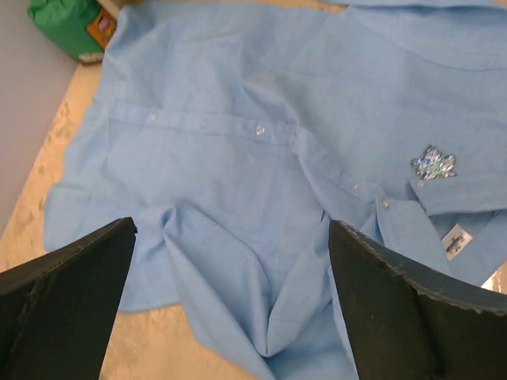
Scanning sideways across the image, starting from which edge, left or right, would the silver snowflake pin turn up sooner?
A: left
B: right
B
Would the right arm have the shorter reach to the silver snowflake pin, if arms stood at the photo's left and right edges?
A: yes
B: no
A
